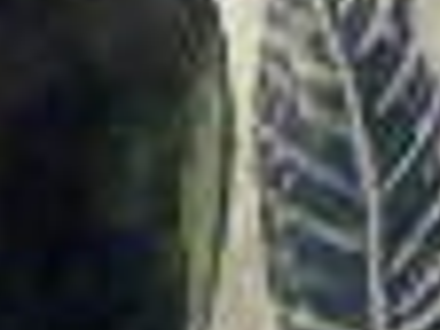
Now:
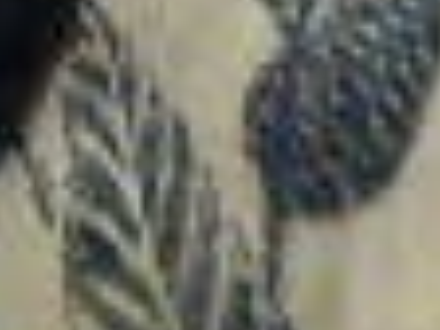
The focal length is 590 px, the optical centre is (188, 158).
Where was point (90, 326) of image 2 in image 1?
out of view
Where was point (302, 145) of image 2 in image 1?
out of view
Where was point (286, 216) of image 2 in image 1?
out of view
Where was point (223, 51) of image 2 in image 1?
out of view
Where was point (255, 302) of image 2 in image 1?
out of view
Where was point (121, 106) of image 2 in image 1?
out of view
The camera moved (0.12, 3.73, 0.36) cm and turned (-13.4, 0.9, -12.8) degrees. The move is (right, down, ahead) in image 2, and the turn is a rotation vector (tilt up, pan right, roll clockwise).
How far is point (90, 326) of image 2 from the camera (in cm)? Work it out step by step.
Match in image 1: out of view, so can't triangulate
Estimated depth: about 8.0 cm
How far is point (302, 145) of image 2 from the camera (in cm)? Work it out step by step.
Match in image 1: out of view, so can't triangulate
Estimated depth: about 6.6 cm
